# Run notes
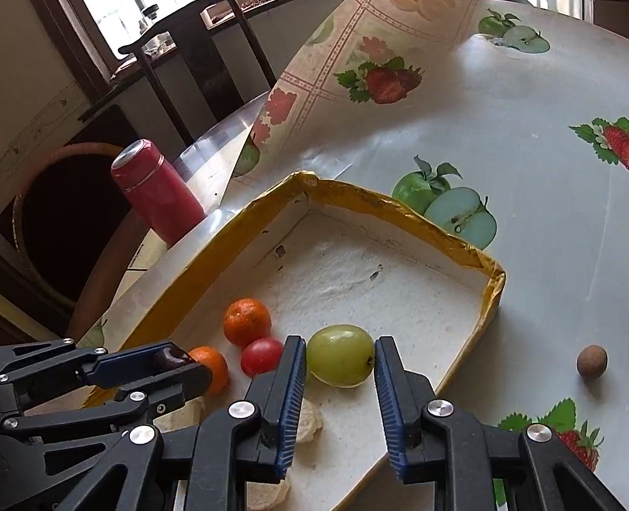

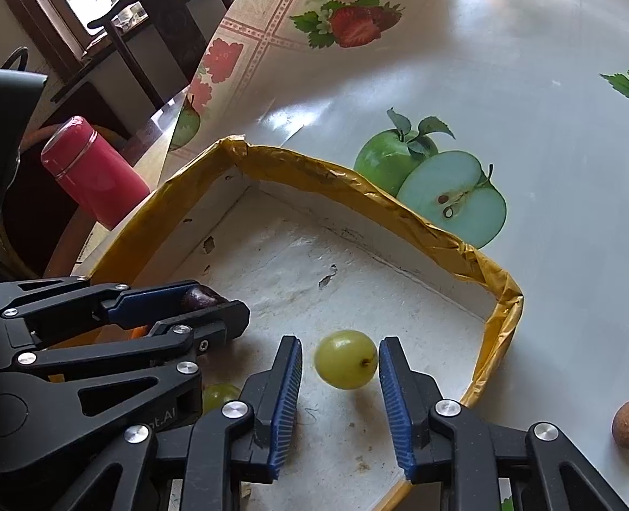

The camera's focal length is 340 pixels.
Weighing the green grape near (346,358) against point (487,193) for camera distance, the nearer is the green grape near (346,358).
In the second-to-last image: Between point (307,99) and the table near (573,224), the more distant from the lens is point (307,99).
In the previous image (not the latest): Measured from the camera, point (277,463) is 67 mm away.
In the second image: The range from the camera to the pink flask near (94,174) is 277 mm.
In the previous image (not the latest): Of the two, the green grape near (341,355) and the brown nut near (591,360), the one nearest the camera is the green grape.
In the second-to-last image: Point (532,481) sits 47 mm from the camera.
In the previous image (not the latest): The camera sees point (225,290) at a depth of 275 mm.
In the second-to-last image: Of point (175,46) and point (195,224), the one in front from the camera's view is point (195,224).
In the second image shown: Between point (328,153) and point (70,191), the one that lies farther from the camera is point (70,191).
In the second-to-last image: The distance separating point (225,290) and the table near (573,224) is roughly 281 mm.
